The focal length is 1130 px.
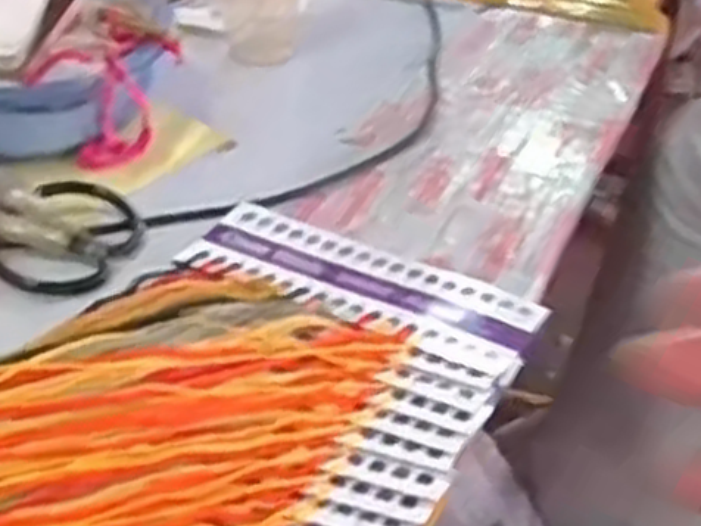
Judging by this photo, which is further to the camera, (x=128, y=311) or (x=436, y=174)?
(x=436, y=174)

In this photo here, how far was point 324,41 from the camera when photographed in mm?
1027

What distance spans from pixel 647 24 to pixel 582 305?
62.8 cm

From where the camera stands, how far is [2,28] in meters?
0.87

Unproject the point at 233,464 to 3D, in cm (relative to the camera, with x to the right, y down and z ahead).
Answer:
(-6.3, 10.8, 61.2)

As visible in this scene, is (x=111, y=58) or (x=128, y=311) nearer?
(x=128, y=311)

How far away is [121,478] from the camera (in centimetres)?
58.8

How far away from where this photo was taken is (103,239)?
30.95 inches

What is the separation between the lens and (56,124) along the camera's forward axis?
832mm

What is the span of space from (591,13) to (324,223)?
44.4 cm

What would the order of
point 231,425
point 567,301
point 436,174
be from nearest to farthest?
1. point 231,425
2. point 436,174
3. point 567,301

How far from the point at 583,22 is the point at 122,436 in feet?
2.21

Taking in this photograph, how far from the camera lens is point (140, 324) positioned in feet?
2.21

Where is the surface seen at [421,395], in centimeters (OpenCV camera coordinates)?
(4.2, 7.7, 66.1)

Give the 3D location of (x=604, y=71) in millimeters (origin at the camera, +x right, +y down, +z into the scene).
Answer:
(230, -174, 1015)

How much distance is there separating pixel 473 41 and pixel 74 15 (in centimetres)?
36.3

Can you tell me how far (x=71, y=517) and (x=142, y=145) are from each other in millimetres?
383

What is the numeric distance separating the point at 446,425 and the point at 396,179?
0.879ft

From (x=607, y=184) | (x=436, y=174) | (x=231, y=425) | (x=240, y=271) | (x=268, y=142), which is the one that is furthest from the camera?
(x=607, y=184)

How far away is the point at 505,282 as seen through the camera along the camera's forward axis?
29.90 inches

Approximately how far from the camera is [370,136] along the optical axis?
2.989 ft

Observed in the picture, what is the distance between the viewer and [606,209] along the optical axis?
1.83 m

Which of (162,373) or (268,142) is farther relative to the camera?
(268,142)
